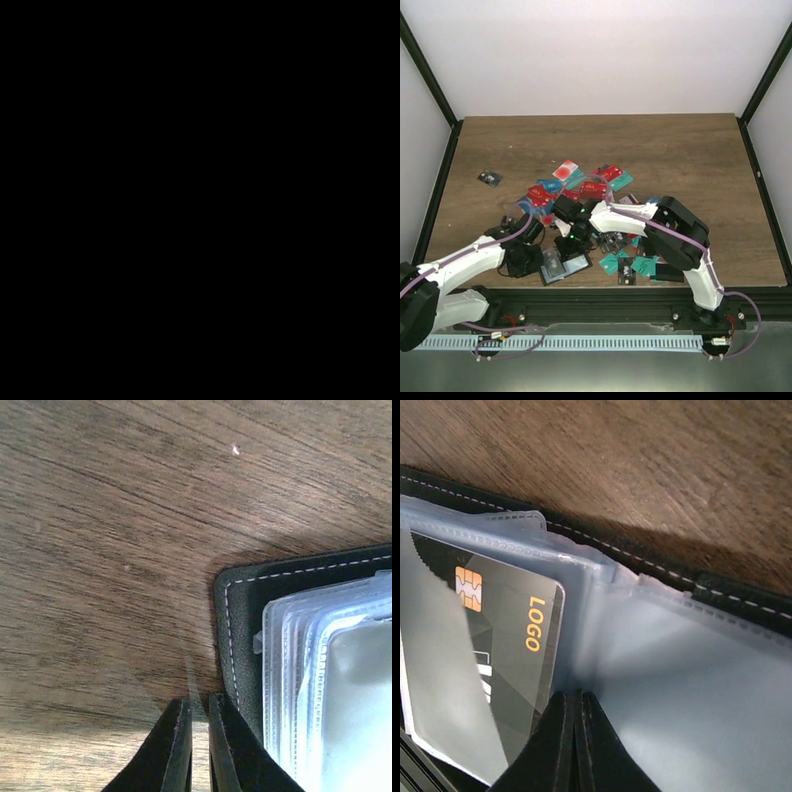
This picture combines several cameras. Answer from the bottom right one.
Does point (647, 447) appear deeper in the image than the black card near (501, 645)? Nope.
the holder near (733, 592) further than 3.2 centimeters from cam Yep.
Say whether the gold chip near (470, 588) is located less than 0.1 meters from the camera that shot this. Yep.
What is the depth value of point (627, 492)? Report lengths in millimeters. Approx. 73 millimeters.
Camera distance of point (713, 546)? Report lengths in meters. Approx. 0.070 meters.
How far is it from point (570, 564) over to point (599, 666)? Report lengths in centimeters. Approx. 3.1 centimeters.
